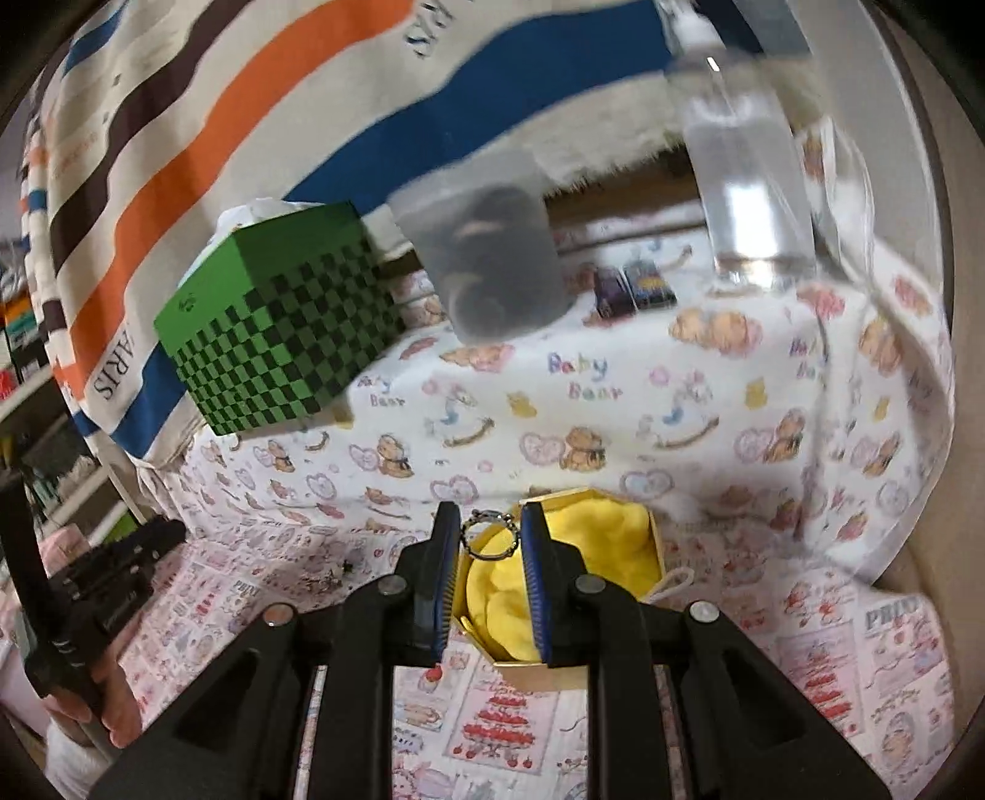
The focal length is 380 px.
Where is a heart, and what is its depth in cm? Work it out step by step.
Pixel: (542, 451)
Endpoints: (520, 446), (563, 454)
Size in the image = sqrt((563 - 520)^2 + (454 - 446)^2) = 44 px
True size: about 2.7 cm
Distance = focal length * true size / size in the image = 380 * 2.7 / 44 = 23.3 cm
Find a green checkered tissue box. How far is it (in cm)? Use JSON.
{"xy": [268, 332], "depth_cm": 19.9}
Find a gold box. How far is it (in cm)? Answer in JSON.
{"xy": [531, 676], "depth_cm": 14.8}
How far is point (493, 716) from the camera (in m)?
0.15
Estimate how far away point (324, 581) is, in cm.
28.6
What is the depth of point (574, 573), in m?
0.09
